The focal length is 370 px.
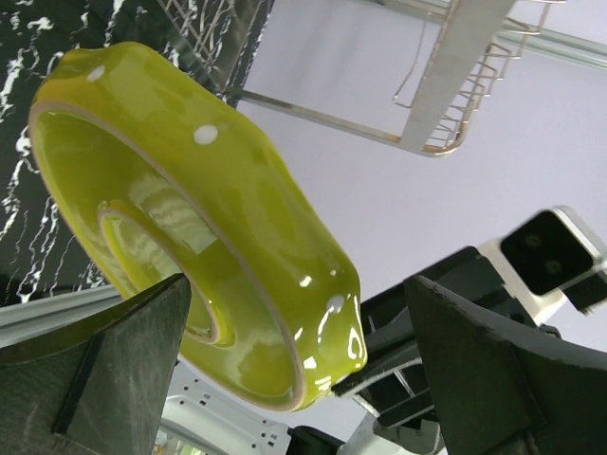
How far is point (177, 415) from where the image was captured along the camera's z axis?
476 millimetres

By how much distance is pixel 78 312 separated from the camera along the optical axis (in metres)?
0.52

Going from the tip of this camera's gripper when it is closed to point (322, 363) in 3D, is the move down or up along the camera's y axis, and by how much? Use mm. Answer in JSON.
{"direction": "down", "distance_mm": 28}

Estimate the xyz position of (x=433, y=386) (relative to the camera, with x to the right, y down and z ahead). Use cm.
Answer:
(4.2, 5.0, 11.9)

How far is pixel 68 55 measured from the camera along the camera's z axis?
0.435 ft

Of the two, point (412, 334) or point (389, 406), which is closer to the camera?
point (412, 334)

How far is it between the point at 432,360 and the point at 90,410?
0.10 metres

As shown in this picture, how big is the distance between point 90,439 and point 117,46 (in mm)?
114

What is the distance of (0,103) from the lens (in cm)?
32.0

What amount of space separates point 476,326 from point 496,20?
0.731 ft

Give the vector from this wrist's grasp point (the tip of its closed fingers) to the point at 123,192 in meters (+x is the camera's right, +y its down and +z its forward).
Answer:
(-0.073, -0.035, 0.002)

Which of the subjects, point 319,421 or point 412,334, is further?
point 319,421

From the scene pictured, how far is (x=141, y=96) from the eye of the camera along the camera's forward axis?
11.1cm

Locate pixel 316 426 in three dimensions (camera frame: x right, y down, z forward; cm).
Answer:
(2.4, 40.5, 76.3)

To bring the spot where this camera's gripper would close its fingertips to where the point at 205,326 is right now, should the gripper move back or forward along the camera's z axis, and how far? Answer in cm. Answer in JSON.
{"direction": "forward", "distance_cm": 2.7}

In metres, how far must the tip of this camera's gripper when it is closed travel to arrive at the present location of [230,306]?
0.03

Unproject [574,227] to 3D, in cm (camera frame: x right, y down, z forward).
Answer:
(15.2, -0.2, 20.7)

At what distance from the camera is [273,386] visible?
16.8cm

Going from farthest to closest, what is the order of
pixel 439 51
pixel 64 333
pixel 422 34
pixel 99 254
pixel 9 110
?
pixel 422 34, pixel 9 110, pixel 439 51, pixel 99 254, pixel 64 333

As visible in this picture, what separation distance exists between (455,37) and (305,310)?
24.0 cm

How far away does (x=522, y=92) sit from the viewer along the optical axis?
741mm

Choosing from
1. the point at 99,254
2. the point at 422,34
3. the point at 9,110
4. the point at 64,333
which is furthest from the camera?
the point at 422,34

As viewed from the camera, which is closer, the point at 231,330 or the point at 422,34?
the point at 231,330

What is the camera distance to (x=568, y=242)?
20.6 cm

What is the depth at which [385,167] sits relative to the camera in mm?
771

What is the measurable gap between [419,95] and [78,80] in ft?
1.01

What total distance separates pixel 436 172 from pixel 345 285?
70.3cm
